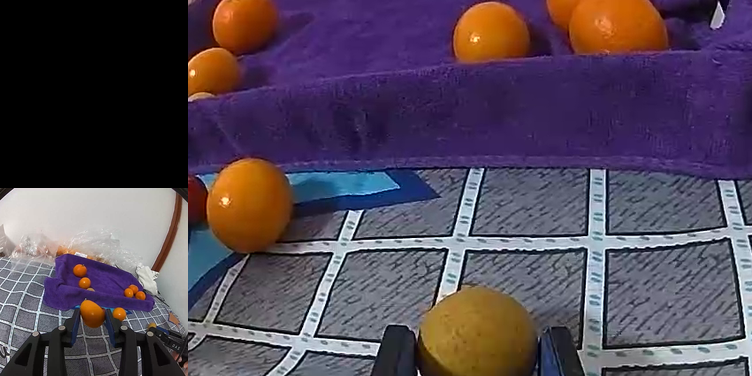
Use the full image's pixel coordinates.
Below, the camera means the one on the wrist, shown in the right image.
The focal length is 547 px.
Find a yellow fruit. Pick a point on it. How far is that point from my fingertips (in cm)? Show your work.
Where the fingertips would meet: at (481, 355), depth ≈ 12.9 cm
Yellow fruit: at (477, 347), depth ≈ 11.2 cm
Forward = object depth − fingertip depth = 11.2 − 12.9 = -1.7 cm
Right of the fingertips ≈ -0.1 cm
Down from the fingertips ≈ -0.7 cm
Total distance = √(forward² + right² + down²) = √((-1.7)² + (-0.1)² + (-0.7)²) = 1.8 cm
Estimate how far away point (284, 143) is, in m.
0.206
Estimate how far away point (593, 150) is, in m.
0.179
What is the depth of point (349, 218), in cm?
19.3
